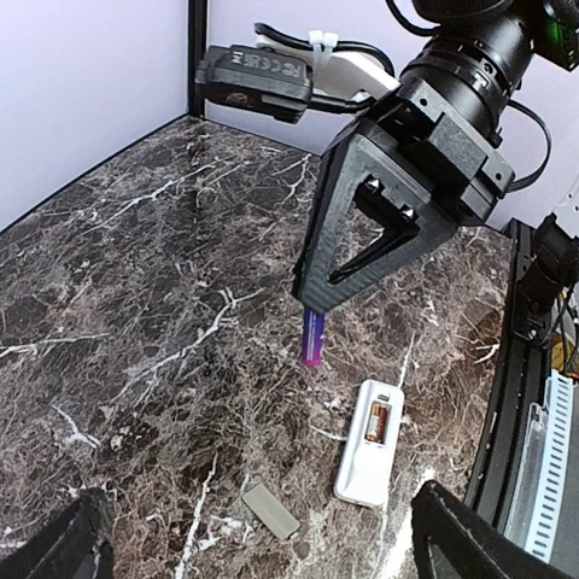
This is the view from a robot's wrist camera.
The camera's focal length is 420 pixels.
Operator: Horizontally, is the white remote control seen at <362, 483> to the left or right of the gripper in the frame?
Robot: right
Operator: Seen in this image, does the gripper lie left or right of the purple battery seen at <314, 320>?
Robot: left
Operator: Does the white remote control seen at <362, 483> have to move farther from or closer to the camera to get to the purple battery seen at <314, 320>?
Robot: closer
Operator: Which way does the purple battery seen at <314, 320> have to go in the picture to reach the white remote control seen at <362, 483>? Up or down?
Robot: down
